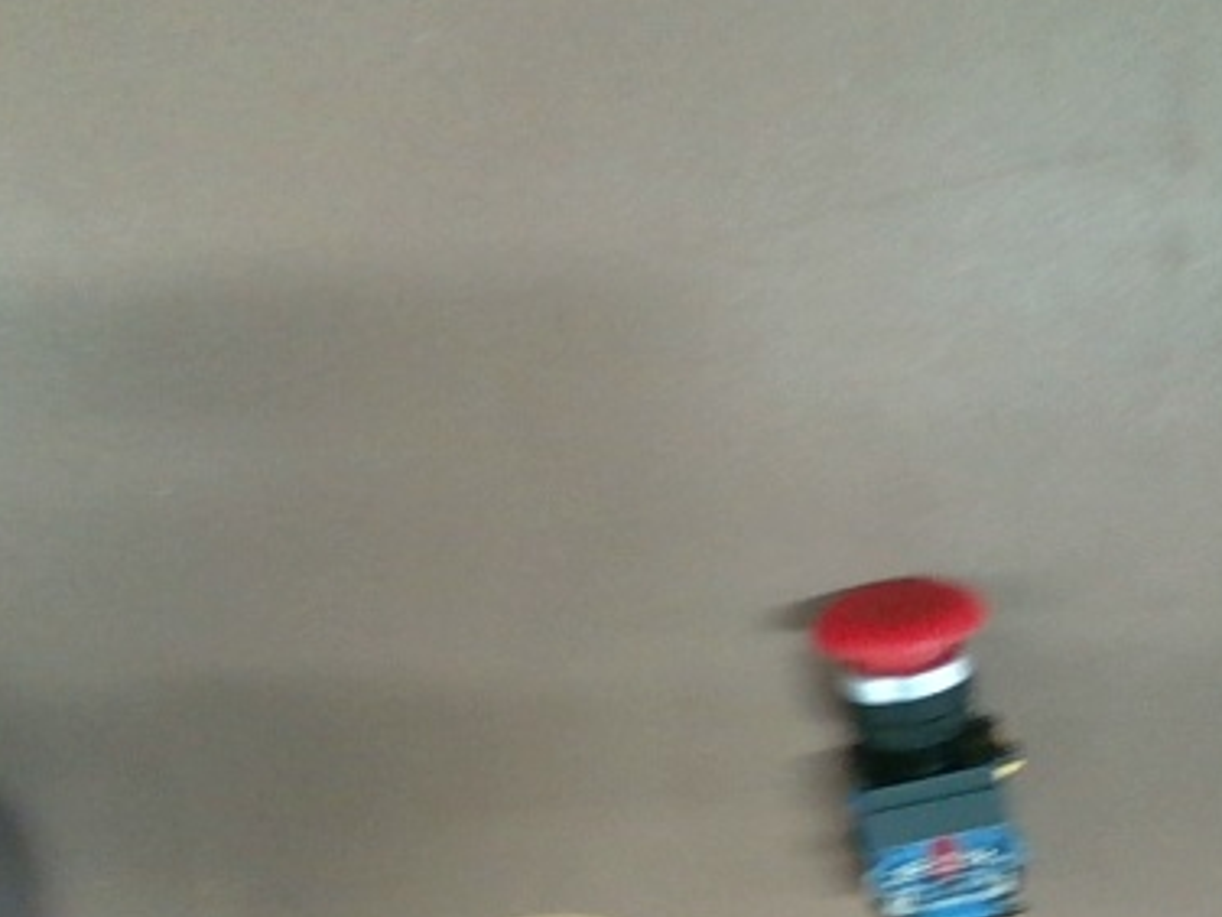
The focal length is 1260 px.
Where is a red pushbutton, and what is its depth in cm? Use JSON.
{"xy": [905, 625], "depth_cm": 27.7}
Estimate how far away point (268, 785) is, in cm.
31.5
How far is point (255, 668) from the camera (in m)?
0.307
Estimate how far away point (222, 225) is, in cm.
28.0
